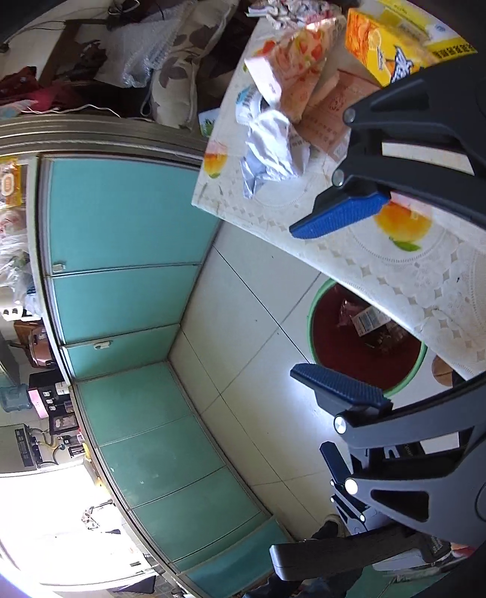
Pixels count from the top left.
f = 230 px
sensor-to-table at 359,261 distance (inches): 6.4
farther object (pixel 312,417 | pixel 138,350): pixel 138,350
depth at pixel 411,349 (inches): 14.4
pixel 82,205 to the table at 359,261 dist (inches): 27.9
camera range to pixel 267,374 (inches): 34.4
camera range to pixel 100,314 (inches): 34.8
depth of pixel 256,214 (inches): 9.2
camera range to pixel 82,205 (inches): 21.0
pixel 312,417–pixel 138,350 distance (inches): 39.5
